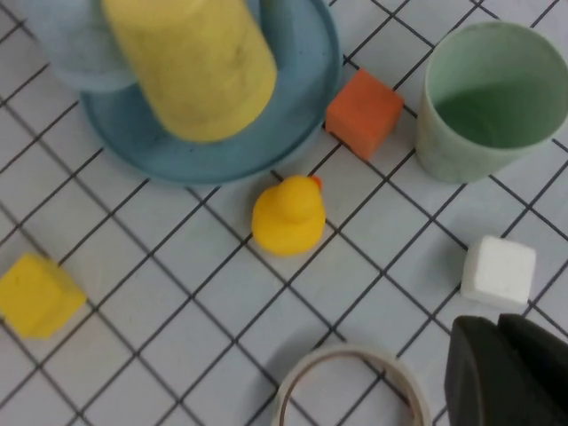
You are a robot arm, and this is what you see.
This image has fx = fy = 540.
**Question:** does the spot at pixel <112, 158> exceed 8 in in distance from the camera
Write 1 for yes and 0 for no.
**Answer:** 1

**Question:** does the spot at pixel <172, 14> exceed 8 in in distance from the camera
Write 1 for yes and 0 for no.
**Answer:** 1

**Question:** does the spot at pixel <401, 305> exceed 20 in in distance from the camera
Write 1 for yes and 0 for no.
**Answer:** 0

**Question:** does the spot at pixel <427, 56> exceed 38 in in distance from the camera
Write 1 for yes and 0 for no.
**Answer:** 0

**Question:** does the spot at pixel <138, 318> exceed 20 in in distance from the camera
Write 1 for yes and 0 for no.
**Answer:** 0

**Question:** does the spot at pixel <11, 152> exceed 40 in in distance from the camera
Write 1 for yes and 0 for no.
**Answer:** 0

